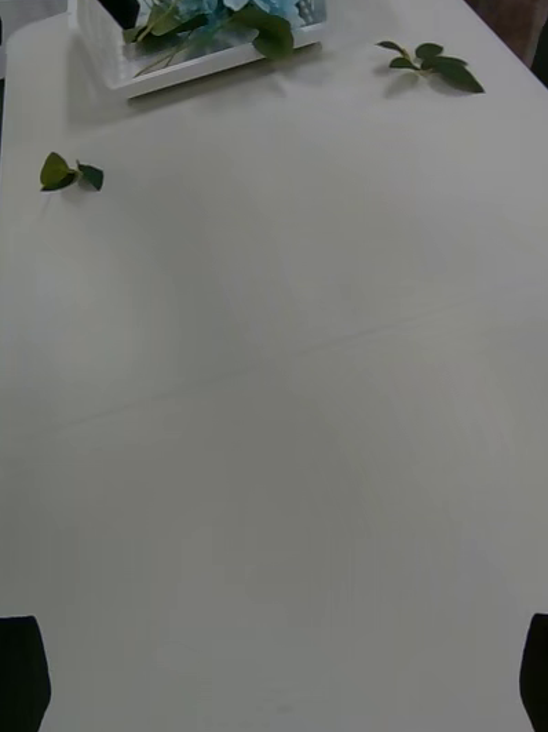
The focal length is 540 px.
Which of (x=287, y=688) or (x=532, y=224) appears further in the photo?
(x=532, y=224)

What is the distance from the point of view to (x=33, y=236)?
0.693m

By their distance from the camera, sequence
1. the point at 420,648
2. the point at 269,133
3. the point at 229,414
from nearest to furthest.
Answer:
the point at 420,648, the point at 229,414, the point at 269,133

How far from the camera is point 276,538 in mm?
445

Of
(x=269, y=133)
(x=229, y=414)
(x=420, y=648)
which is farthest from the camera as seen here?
(x=269, y=133)

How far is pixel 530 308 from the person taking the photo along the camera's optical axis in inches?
20.12

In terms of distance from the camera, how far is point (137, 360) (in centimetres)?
56.2

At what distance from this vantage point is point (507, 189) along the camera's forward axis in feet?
1.940

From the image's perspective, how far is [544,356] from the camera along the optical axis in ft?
1.589

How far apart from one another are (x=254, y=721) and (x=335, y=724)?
0.058 metres

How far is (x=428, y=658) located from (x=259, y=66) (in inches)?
30.82

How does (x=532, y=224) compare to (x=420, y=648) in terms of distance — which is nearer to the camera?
(x=420, y=648)

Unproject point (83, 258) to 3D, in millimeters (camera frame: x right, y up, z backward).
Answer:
(-232, 131, -655)

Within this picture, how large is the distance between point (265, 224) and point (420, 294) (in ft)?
0.664

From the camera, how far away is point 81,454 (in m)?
0.517

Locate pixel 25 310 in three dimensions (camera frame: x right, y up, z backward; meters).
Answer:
(-0.290, 0.064, -0.627)

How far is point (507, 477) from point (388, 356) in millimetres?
148

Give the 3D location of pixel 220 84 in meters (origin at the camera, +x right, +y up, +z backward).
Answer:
(-0.078, 0.414, -0.792)

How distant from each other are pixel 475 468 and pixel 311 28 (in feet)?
2.114

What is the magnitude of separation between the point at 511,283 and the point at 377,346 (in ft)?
0.484

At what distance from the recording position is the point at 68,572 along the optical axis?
0.460 meters

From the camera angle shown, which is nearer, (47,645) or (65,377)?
(47,645)

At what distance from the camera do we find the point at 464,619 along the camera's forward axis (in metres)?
0.391
